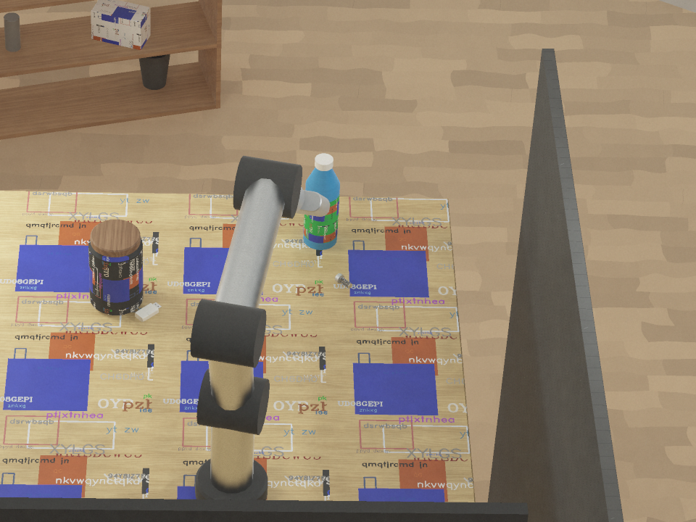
* **distance from camera to the spot at x=130, y=298 (meters):** 4.1
* **the jar at x=115, y=267 distance to camera (meters):** 4.1
* **nearest pick (the bottle at x=329, y=188, the spot at x=88, y=188):** bottle at x=329, y=188
